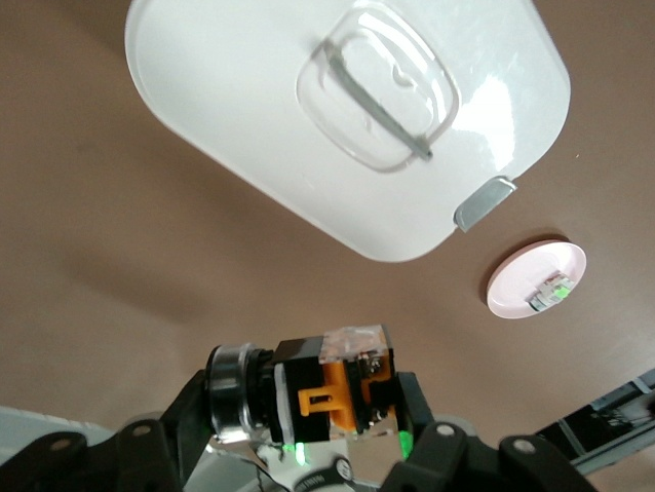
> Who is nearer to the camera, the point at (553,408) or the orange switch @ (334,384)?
the orange switch @ (334,384)
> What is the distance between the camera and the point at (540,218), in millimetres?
630 millimetres
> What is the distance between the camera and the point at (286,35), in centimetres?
26.4 centimetres
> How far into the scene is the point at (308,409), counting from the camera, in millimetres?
133 millimetres
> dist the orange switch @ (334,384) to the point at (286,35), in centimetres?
22.9 centimetres
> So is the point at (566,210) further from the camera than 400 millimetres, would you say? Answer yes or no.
yes
